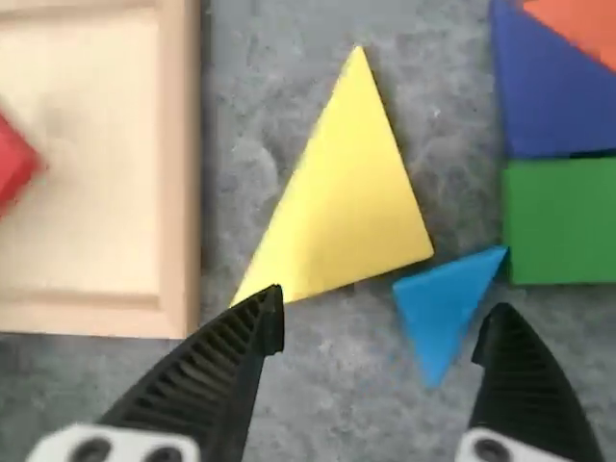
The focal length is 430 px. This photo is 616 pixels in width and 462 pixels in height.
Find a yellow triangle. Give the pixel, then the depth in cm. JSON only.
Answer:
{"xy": [342, 206], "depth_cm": 13.7}

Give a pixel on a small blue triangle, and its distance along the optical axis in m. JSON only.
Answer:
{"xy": [443, 299], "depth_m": 0.130}

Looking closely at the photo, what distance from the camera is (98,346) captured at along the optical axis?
0.533 ft

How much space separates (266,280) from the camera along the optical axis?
145 mm

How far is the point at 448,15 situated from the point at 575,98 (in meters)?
0.04

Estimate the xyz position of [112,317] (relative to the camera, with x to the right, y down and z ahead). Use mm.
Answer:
(-72, 30, 153)

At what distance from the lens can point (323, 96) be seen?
5.62 inches

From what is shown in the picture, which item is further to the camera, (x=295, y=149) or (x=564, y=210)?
(x=295, y=149)

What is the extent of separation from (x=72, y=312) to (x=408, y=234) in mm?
123

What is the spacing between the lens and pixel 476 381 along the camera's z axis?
0.452 feet

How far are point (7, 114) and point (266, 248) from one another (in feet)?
0.37

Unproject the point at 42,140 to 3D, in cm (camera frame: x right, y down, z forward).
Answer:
(-10.2, -3.4, 16.1)

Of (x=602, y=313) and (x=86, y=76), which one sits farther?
(x=86, y=76)

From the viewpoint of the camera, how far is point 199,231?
154mm

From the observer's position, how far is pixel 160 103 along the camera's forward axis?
0.15m

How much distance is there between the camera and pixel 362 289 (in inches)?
5.66

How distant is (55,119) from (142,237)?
0.06 m

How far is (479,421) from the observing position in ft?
0.26
